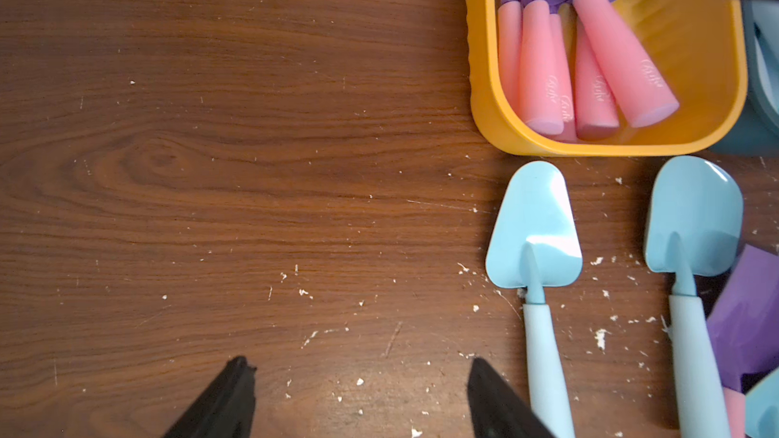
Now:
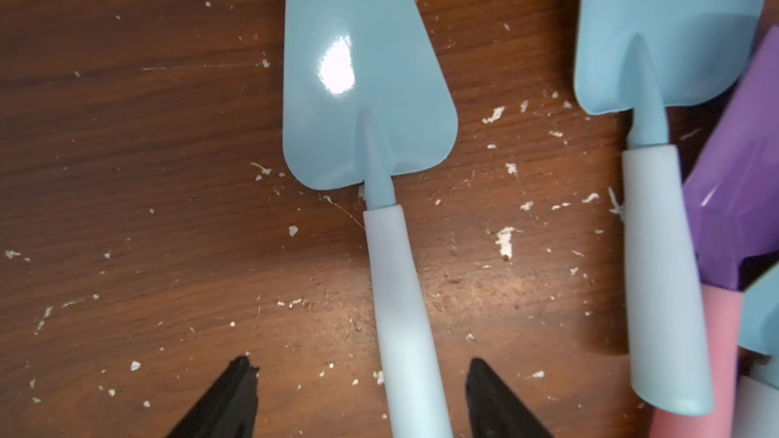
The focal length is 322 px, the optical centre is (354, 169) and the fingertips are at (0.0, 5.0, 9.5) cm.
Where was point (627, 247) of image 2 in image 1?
[675, 354]
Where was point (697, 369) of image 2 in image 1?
out of view
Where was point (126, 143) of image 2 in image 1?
[388, 239]
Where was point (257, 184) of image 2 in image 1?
[459, 276]
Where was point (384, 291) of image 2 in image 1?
[538, 355]
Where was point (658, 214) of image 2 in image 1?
[695, 336]
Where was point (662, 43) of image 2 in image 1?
[690, 240]
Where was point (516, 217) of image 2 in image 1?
[608, 324]
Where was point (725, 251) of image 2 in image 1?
[732, 367]
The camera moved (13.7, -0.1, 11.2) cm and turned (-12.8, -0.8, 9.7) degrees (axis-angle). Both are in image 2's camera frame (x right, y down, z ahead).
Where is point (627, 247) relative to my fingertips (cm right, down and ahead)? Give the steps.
Match in image 1: (675, 354)
Lens distortion: small
Corrected for the turn = (675, 354) rotated by (12.8, 0.8, -9.7) degrees = (678, 219)
Shift in x = 678 − 627 = 51 px
Pixels from centre = 678 − 354 = 324 px
Depth = (focal length × move right − pixels from centre × move ahead) ÷ shift = (322 × 13.7 − 324 × 11.2) ÷ 51 = (4411.4 − 3628.8) ÷ 51 = 782.6 ÷ 51 = 15.3 cm
Right of the camera ≈ 13.0 cm
Down from the camera ≈ 3.4 cm
From the fingertips = (right, down, depth) − fingertips = (13.0, 3.4, 15.3) − (0.0, 5.0, 9.5) = (13.0, -1.6, 5.8) cm
Between the fingers? no
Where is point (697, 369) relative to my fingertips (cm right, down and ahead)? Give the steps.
Match in image 1: out of view, so can't triangulate
Depth ≈ 13.0 cm
Right of the camera ≈ 14.0 cm
Down from the camera ≈ 7.6 cm
From the fingertips = (right, down, depth) − fingertips = (14.0, 7.6, 13.0) − (0.0, 5.0, 9.5) = (14.0, 2.6, 3.5) cm
Between the fingers? no
